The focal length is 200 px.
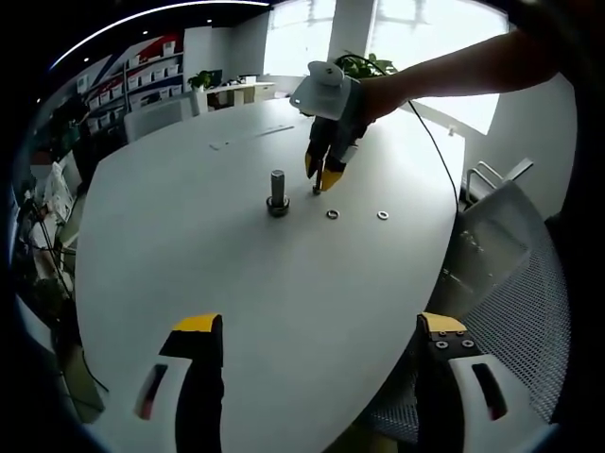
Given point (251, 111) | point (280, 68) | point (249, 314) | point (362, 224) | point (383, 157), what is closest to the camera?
point (249, 314)

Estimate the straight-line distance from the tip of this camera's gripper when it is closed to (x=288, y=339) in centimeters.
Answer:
8.1

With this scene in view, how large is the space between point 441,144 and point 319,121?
3.009 ft

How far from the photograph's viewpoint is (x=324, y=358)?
16.4cm

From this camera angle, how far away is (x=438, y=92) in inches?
7.43

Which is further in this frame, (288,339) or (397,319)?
(397,319)

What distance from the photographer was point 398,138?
2.350ft

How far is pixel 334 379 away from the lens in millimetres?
149

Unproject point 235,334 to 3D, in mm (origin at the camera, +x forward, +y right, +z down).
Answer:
(171, -77, 103)

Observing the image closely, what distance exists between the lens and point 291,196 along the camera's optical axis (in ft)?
1.105

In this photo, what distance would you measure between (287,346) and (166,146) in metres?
0.711

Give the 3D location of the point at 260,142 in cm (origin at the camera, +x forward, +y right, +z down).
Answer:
(51.1, -14.8, -24.9)

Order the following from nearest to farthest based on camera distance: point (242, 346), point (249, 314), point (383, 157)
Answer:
point (242, 346) < point (249, 314) < point (383, 157)

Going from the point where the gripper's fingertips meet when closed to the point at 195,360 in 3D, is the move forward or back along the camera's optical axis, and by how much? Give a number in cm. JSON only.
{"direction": "back", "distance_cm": 5.5}

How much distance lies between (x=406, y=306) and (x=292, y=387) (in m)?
0.157

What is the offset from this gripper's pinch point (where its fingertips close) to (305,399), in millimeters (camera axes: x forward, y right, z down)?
(17, -10, 92)

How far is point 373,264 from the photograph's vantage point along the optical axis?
250 millimetres

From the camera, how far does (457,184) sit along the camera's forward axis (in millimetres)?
483

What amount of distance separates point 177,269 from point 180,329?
168 millimetres

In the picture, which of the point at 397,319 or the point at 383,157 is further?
the point at 383,157

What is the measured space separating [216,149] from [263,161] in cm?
17.2

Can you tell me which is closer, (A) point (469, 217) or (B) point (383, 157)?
(A) point (469, 217)

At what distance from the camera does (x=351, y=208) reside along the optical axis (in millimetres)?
329

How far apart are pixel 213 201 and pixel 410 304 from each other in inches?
13.25

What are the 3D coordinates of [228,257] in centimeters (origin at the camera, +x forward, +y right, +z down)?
(23.6, -10.7, 3.2)

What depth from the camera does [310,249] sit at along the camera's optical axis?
0.259 metres

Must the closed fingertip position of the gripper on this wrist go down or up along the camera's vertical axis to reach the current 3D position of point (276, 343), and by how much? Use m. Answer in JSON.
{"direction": "down", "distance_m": 0.051}
